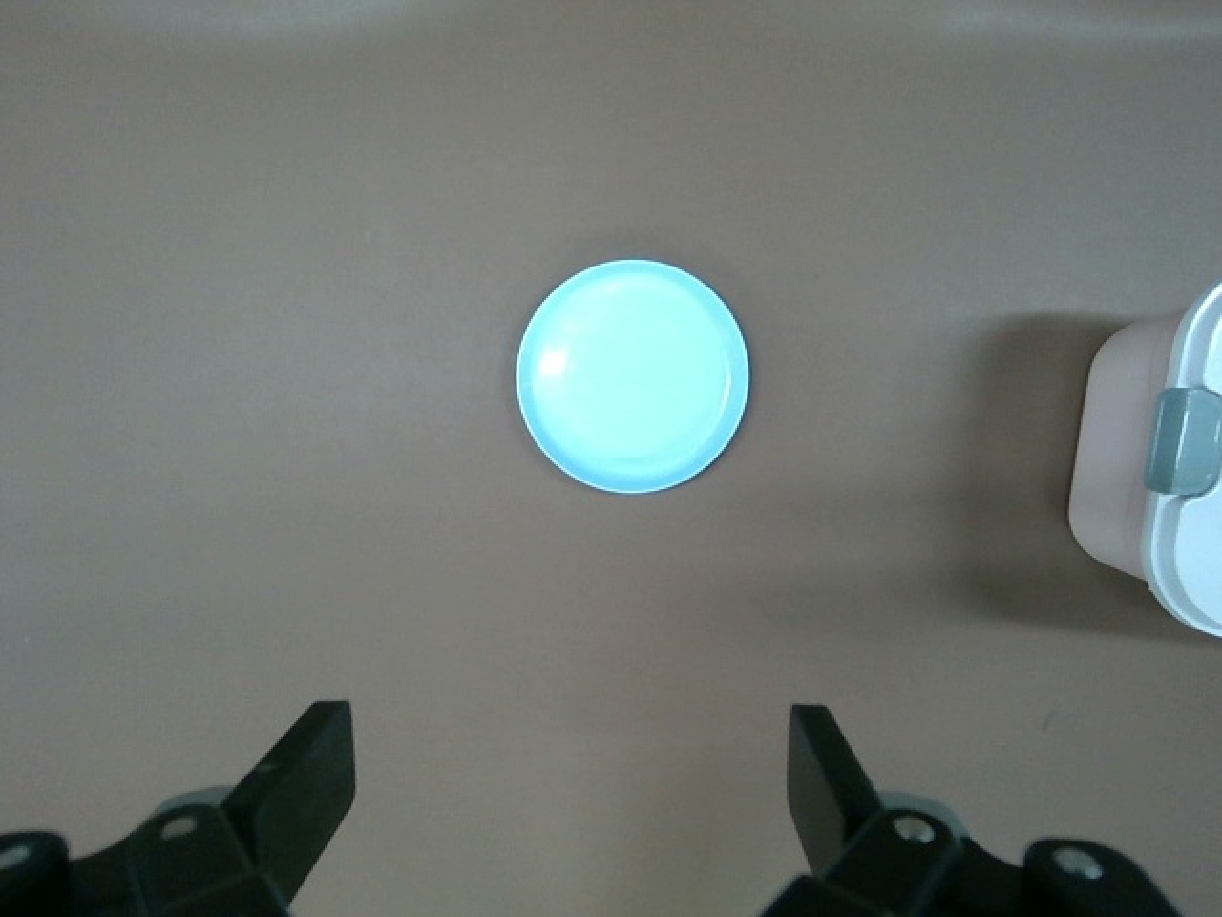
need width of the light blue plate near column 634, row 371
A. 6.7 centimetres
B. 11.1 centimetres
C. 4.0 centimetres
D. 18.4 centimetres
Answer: D. 18.4 centimetres
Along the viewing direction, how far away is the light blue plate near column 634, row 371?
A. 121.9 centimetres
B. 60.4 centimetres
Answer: B. 60.4 centimetres
